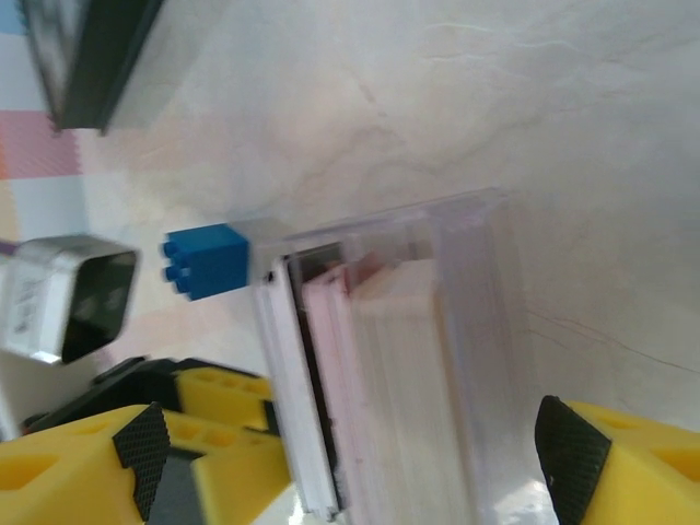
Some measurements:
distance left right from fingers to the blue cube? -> It comes to 0.081 m to the left.
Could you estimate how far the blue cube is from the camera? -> Close to 0.245 m.
